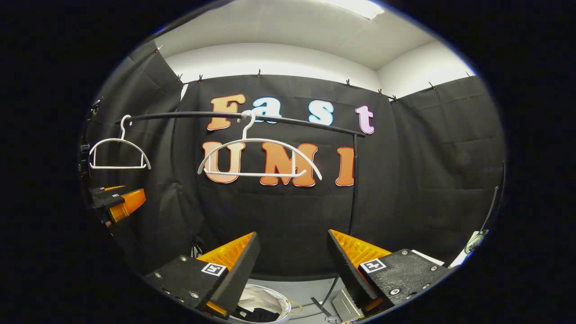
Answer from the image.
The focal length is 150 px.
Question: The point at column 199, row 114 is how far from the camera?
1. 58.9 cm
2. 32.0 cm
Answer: 2

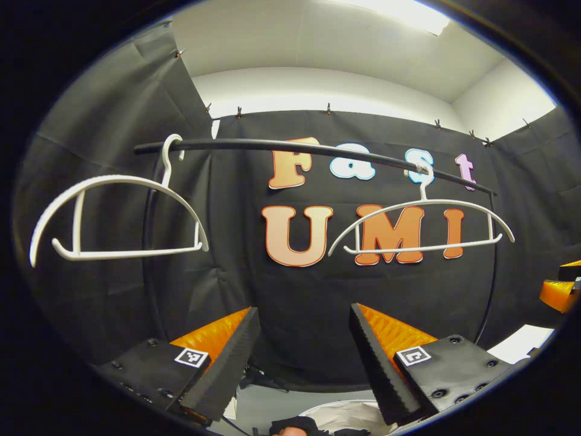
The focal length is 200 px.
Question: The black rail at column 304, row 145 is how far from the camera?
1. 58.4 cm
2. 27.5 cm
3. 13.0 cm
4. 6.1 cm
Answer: 2

